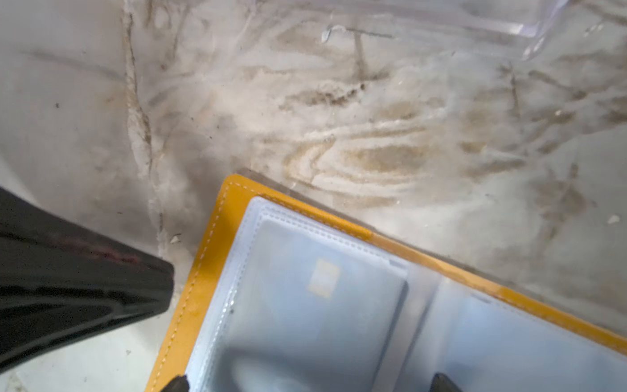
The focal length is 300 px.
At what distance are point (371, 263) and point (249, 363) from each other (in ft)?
0.175

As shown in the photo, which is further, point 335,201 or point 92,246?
point 335,201

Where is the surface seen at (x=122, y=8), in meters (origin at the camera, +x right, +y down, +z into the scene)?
(-0.084, -0.076, 0.136)

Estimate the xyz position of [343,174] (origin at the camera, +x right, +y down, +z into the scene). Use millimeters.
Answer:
(11, -7, 112)

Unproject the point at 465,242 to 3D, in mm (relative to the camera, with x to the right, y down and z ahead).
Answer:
(52, 15, 102)

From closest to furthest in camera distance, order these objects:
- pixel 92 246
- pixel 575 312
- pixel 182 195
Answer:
1. pixel 92 246
2. pixel 575 312
3. pixel 182 195

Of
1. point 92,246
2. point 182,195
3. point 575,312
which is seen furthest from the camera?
point 182,195

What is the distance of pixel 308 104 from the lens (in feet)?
0.384

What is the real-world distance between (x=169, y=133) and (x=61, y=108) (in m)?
0.056

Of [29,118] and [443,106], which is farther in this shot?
[29,118]

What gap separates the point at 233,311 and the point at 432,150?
0.089 m

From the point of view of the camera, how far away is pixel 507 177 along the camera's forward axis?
0.103 meters

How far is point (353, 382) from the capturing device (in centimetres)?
9.3

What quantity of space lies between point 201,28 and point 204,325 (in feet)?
0.364

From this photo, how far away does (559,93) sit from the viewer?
104 mm

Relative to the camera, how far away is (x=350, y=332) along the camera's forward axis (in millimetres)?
95

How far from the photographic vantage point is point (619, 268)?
0.094 meters

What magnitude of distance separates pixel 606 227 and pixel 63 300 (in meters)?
0.156

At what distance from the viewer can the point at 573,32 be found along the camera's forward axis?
4.13 inches

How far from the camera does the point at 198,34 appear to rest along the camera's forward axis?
0.422 feet

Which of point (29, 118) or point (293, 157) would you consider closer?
point (293, 157)

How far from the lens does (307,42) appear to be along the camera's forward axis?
0.120 metres

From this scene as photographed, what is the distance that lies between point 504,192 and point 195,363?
0.122m
